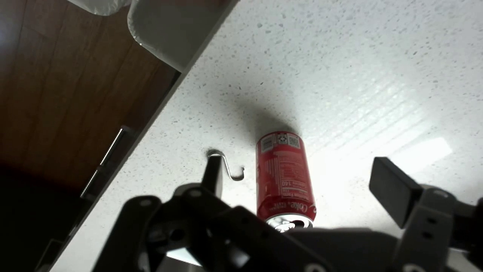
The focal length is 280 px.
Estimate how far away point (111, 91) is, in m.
1.467
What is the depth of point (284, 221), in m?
0.286
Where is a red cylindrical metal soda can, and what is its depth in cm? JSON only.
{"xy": [285, 202], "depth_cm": 27.9}
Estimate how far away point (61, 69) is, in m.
1.379
